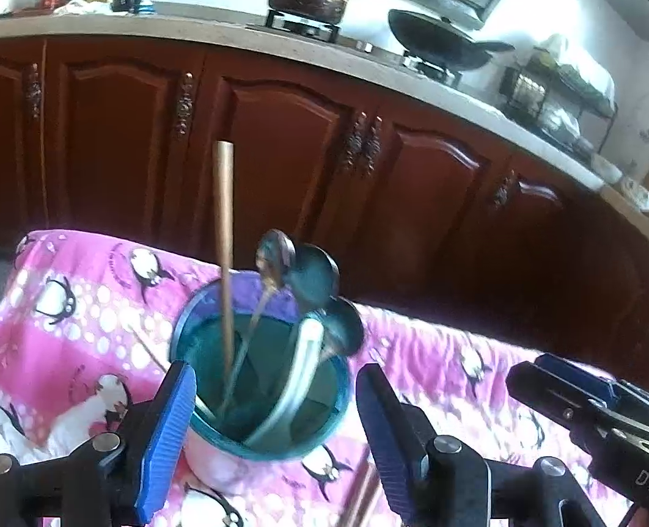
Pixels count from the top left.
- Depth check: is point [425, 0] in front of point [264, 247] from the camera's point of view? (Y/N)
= N.
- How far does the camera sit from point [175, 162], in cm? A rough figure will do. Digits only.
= 83
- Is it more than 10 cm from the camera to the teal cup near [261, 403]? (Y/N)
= Y.
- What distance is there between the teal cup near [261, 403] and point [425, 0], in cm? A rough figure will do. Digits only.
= 139
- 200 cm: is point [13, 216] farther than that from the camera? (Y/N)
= N.
